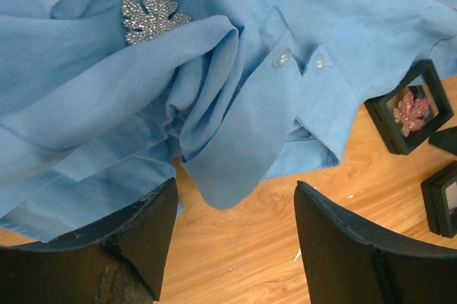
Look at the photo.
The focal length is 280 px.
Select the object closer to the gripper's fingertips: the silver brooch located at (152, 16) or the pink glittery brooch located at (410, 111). The silver brooch.
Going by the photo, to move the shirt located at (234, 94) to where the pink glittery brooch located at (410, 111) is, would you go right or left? Right.
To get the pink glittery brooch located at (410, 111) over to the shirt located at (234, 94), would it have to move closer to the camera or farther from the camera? Closer.
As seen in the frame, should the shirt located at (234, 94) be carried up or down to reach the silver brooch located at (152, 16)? Up.
